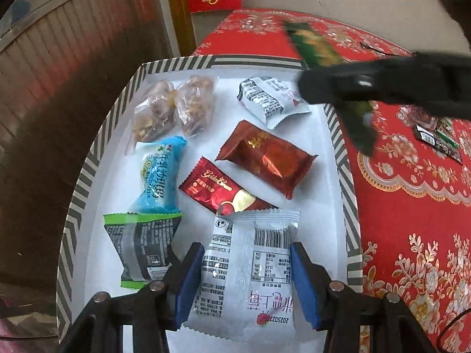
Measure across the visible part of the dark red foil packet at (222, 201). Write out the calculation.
Actual span ≈ 2.9 cm
Endpoints: (215, 213), (236, 183)
Span in pixels = √((236 − 215)² + (213 − 183)²) = 37 px
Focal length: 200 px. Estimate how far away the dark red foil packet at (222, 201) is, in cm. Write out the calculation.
Depth = focal length × actual span / span in pixels = 200 × 2.9 / 37 = 15.7 cm
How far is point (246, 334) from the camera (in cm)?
8.6
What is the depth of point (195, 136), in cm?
18.3
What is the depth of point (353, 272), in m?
0.11
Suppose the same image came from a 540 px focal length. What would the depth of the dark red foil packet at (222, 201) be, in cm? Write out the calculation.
Depth = focal length × actual span / span in pixels = 540 × 2.9 / 37 = 42.3 cm
